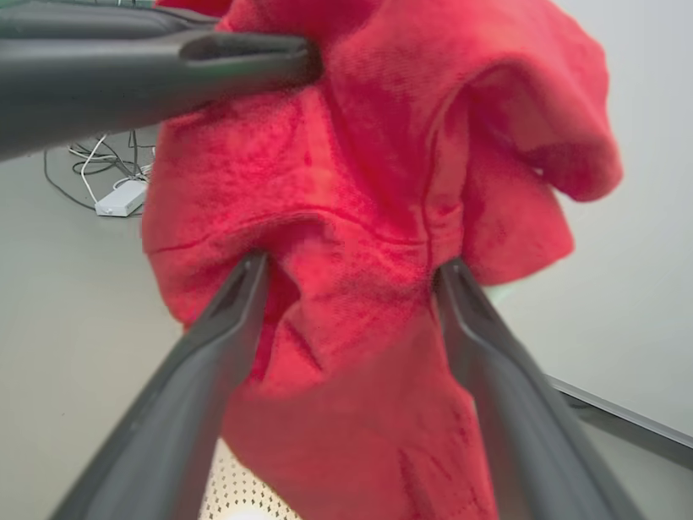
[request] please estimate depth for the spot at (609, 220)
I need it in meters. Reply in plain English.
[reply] The range from the camera to the spot at (609, 220) is 0.533 m.
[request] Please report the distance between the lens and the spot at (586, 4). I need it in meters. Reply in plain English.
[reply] The distance from the camera to the spot at (586, 4) is 0.448 m.
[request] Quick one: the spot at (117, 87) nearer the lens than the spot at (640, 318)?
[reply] Yep.
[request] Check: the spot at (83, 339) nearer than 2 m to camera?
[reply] Yep.
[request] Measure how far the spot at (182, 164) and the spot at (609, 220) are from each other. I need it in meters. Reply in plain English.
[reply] Going straight from the spot at (182, 164) to the spot at (609, 220) covers 0.585 m.
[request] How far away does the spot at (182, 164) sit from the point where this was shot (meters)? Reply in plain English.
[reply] The camera is separated from the spot at (182, 164) by 0.096 m.
